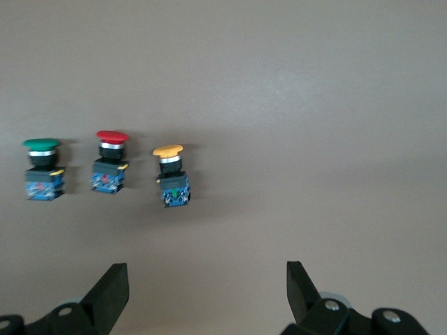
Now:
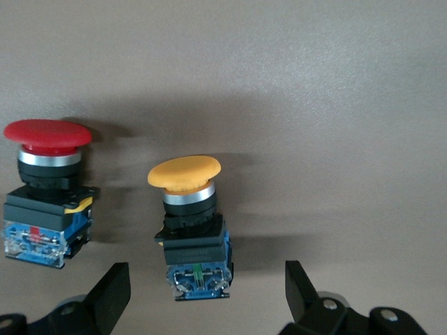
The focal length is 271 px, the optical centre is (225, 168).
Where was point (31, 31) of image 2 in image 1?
[103, 94]
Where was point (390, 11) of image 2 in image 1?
[247, 86]
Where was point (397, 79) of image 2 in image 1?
[254, 111]
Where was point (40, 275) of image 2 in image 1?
[98, 206]
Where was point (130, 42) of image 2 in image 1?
[145, 98]
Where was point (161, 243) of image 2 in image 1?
[158, 181]
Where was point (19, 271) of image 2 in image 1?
[88, 205]
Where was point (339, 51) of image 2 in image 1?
[229, 100]
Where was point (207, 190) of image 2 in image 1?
[177, 157]
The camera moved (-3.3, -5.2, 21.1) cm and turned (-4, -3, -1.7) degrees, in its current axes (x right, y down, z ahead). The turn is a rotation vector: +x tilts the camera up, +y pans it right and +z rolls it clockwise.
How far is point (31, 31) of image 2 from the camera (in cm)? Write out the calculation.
Same point in image 1: (103, 94)
Lens distortion: small
Without the rotation = (103, 94) rotated by (4, 3, 1.7) degrees = (120, 72)
Disparity in x = 120 − 31 = 89 px
Pixels from centre = 120 − 225 = -105 px
Depth = (focal length × move right − pixels from centre × move ahead) ÷ disparity = (271 × (-3.3) − (-105) × 21.1) ÷ 89 = (-894.3 − (-2215.5)) ÷ 89 = 1321.2 ÷ 89 = 14.8 cm
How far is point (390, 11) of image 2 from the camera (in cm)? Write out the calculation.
Same point in image 1: (247, 86)
Lens distortion: small
Without the rotation = (247, 86) rotated by (4, 3, 1.7) degrees = (265, 65)
Disparity in x = 265 − 390 = -125 px
Pixels from centre = 265 − 225 = 40 px
Depth = (focal length × move right − pixels from centre × move ahead) ÷ disparity = (271 × (-3.3) − 40 × 21.1) ÷ (-125) = (-894.3 − 844) ÷ (-125) = -1738.3 ÷ (-125) = 13.9 cm
